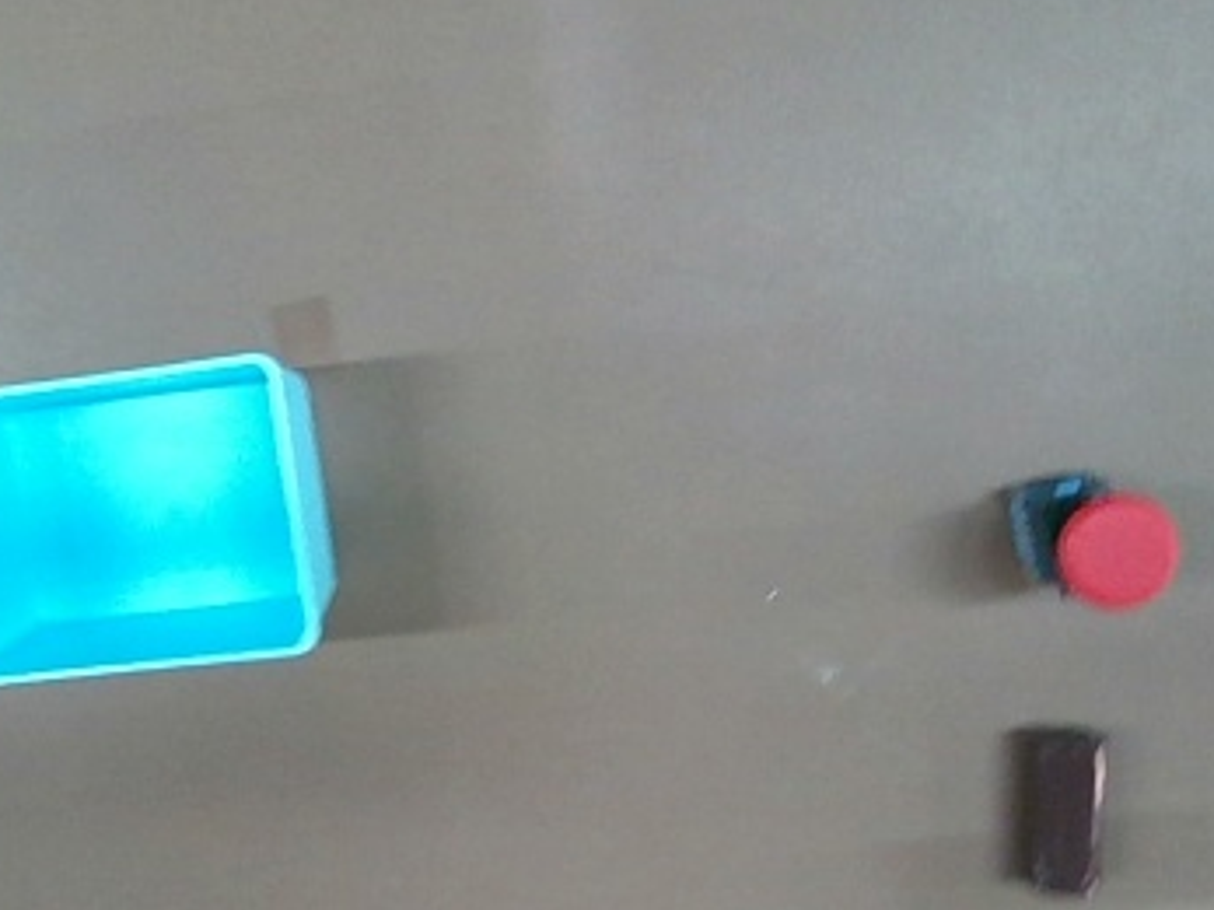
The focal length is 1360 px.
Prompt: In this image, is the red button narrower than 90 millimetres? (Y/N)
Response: Y

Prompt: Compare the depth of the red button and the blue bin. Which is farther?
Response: the blue bin

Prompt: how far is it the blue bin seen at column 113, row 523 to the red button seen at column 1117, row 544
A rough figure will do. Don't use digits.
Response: three hundred eighty-one millimetres

